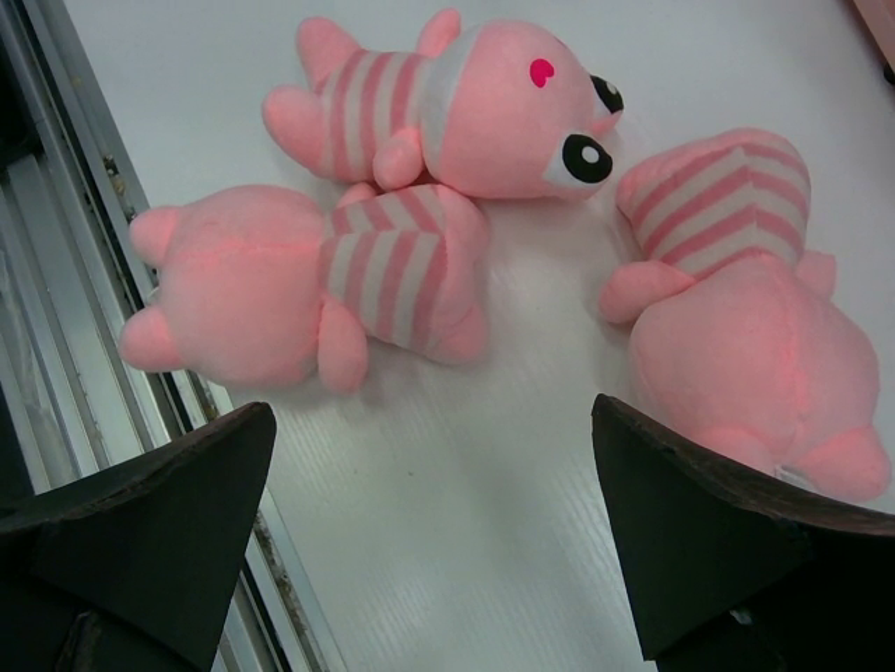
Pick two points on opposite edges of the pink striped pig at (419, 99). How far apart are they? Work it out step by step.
Real size ≈ 19.6 cm
Edges: (276, 88), (619, 116)
Size in pixels = √((619 − 276)² + (116 − 88)²) = 344 px
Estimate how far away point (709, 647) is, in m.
0.082
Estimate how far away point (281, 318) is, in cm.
27.5
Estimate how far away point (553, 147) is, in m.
0.283
